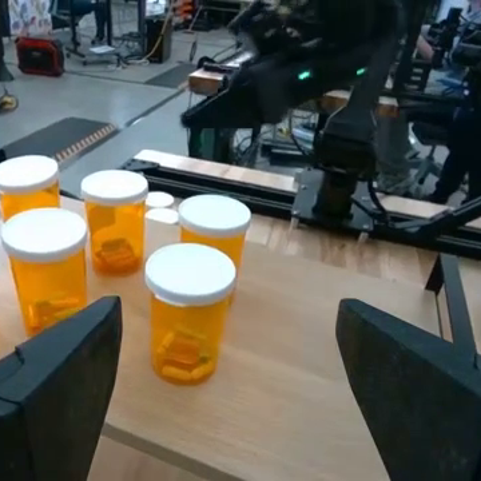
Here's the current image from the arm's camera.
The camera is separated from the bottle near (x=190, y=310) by 20.4 cm.
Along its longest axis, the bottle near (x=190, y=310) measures 7.6 cm.
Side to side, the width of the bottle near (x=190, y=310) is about 3.9 cm.
